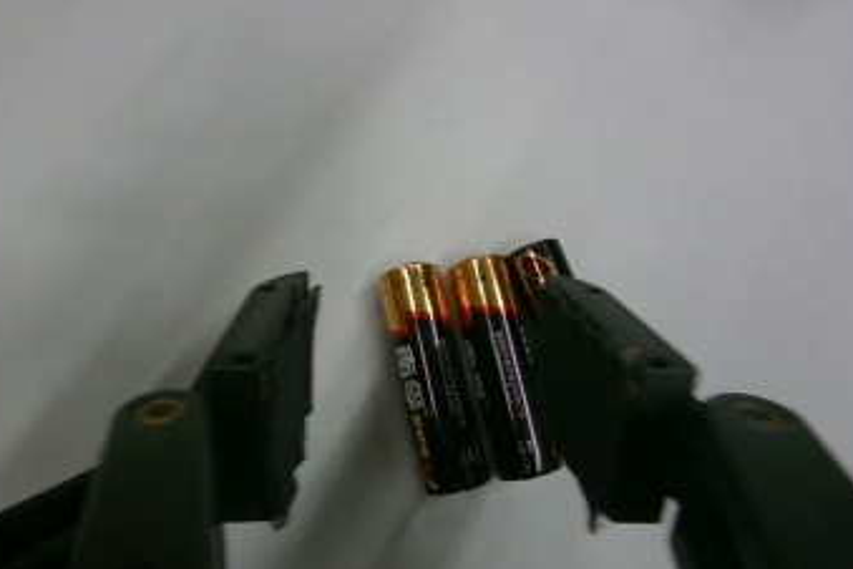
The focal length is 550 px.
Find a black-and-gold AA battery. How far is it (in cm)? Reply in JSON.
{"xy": [454, 469], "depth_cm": 11.2}
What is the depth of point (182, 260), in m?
0.129
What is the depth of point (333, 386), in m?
0.126
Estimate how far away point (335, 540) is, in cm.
11.8
